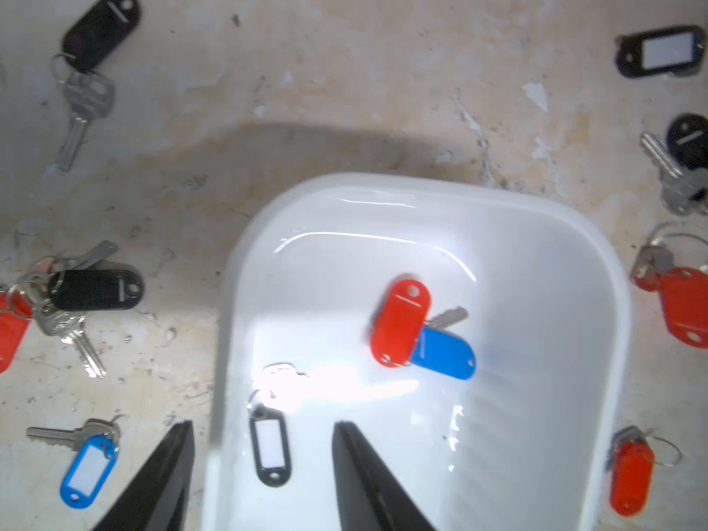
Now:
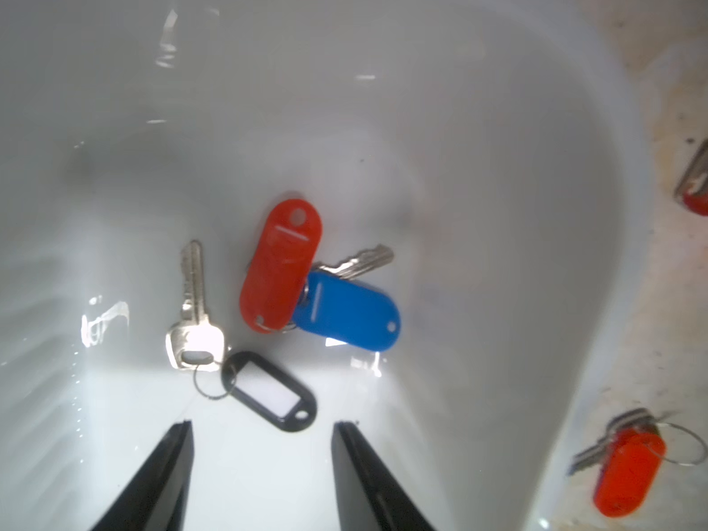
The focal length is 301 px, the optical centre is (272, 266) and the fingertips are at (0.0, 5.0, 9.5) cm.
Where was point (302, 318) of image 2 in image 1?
[416, 356]
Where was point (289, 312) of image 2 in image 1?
[409, 353]
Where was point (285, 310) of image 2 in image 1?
[406, 352]
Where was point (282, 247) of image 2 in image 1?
[402, 310]
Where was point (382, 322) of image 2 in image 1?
[464, 359]
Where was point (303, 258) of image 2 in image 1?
[417, 319]
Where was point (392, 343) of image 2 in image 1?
[472, 374]
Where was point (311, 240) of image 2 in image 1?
[422, 307]
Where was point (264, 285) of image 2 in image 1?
[389, 335]
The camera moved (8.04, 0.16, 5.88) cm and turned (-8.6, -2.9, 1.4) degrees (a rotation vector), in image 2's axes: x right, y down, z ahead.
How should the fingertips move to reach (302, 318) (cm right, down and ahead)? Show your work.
Same point in image 1: (416, 356)
Lens distortion: small
Without the rotation = (416, 356) rotated by (8.6, 2.9, -1.4) degrees = (432, 307)
Disparity in x = 432 - 302 = 130 px
Pixels from centre = 432 - 272 = 160 px
Depth = (focal length × move right - pixels from centre × move ahead) / disparity = (301 × 8.04 - 160 × 5.88) / 130 = (2420.04 - 940.8) / 130 = 1479.24 / 130 = 11.4 cm
Right of the camera ≈ 1.1 cm
Down from the camera ≈ 1.8 cm
From the fingertips = (right, down, depth) - fingertips = (1.1, 1.8, 11.4) - (0.0, 5.0, 9.5) = (1.1, -3.2, 1.9) cm
Between the fingers? no
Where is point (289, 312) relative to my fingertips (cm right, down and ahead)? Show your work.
Same point in image 1: (409, 353)
Lens distortion: small
Without the rotation = (409, 353) rotated by (8.6, 2.9, -1.4) degrees = (425, 304)
Disparity in x = 425 - 289 = 136 px
Pixels from centre = 425 - 272 = 153 px
Depth = (focal length × move right - pixels from centre × move ahead) / disparity = (301 × 8.04 - 153 × 5.88) / 136 = (2420.04 - 899.64) / 136 = 1520.4 / 136 = 11.2 cm
Right of the camera = (x - centre x) × depth / focal length = (289 - 272) × 11.2 / 301 = 0.6 cm
Down from the camera = (y - centre y) × depth / focal length = (312 - 266) × 11.2 / 301 = 1.7 cm
From the fingertips = (right, down, depth) - fingertips = (0.6, 1.7, 11.2) - (0.0, 5.0, 9.5) = (0.6, -3.3, 1.7) cm
Between the fingers? no
